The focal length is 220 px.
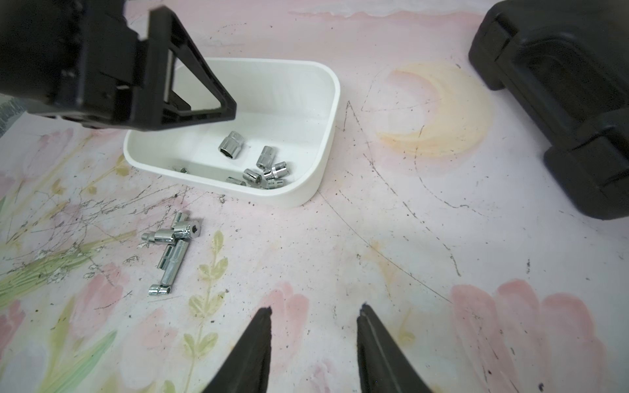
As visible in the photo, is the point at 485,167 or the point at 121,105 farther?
the point at 485,167

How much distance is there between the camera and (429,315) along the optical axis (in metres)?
0.196

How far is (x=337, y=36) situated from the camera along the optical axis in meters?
0.376

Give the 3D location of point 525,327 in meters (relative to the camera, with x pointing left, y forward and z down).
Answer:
(-0.177, 0.181, 0.104)

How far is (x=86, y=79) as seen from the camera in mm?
116

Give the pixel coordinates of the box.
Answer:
[289,200]

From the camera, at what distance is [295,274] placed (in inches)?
9.08

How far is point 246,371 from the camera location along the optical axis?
2.44 inches

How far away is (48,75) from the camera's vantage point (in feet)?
0.379

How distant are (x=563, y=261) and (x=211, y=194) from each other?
1.223 ft

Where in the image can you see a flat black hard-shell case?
(562, 102)

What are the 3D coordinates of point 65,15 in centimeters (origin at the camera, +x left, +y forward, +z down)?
(12.8, 11.5, -8.6)

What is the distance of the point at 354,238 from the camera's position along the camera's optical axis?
235mm

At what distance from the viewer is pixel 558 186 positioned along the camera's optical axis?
219mm

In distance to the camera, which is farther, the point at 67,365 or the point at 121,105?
the point at 67,365

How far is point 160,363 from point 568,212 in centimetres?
41.9

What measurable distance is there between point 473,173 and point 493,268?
94mm

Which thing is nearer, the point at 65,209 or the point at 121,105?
the point at 121,105

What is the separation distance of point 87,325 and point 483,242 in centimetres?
42.9
